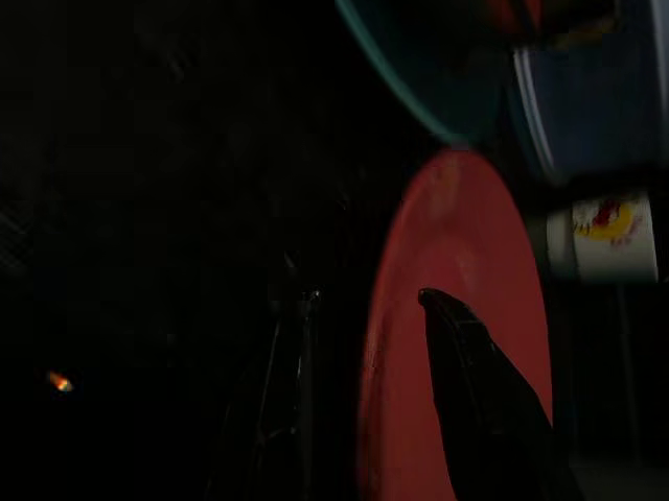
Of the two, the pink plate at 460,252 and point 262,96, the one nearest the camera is point 262,96.
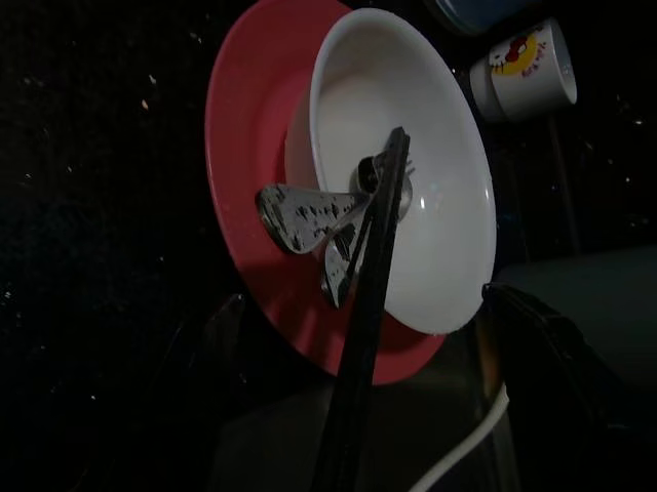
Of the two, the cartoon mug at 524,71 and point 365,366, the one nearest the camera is point 365,366.
